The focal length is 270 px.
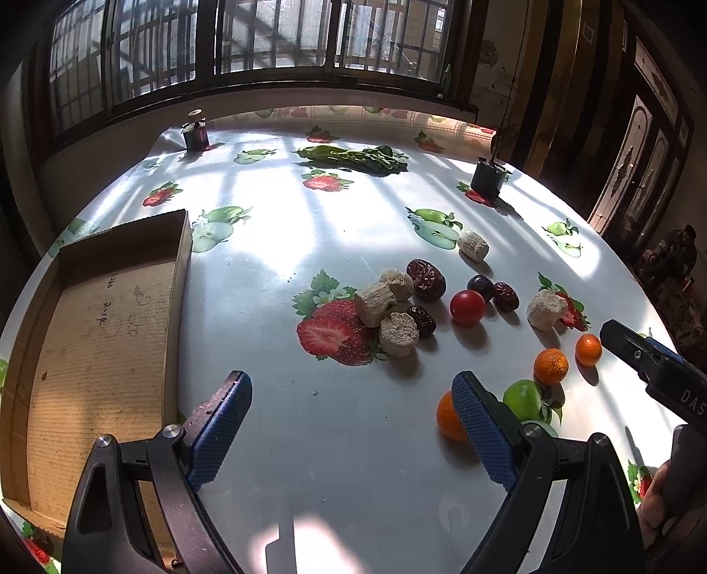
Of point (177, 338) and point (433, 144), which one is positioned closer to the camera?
point (177, 338)

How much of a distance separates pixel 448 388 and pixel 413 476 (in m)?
0.07

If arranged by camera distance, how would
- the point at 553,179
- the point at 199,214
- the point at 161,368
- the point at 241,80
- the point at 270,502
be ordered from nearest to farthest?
the point at 270,502 → the point at 161,368 → the point at 199,214 → the point at 241,80 → the point at 553,179

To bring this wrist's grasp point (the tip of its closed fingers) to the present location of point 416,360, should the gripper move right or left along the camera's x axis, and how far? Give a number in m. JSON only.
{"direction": "right", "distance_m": 0.046}

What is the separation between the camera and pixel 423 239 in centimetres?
29.1

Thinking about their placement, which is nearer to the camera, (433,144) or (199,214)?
(199,214)

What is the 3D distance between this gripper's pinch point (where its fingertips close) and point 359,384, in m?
0.05

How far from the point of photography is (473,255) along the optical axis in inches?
10.64

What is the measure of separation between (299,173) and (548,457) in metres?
0.43

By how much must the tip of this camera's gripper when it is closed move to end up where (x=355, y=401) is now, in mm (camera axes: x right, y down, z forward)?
(2, 31, 34)

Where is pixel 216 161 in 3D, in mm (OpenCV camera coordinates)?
(-257, -256, 420)

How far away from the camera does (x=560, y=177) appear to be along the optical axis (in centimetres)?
100.6

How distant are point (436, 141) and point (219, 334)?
0.66m

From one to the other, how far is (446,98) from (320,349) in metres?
1.42

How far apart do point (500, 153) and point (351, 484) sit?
1664mm

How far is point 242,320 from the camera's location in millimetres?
196

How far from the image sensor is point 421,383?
176 mm

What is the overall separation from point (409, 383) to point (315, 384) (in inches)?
2.51

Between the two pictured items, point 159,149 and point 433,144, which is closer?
point 159,149

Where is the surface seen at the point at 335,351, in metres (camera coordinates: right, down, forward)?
(-0.012, 0.038, 0.188)

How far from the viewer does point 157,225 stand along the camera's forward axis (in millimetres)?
222

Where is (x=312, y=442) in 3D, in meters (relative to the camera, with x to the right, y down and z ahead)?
(-0.024, 0.085, 0.143)

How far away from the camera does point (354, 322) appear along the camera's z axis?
0.21m

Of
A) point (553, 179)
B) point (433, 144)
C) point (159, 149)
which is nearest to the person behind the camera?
point (159, 149)

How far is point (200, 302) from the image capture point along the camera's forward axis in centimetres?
20.3

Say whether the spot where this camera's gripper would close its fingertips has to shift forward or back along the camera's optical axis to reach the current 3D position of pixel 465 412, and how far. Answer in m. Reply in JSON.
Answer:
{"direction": "back", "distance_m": 0.037}

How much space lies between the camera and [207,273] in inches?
8.88
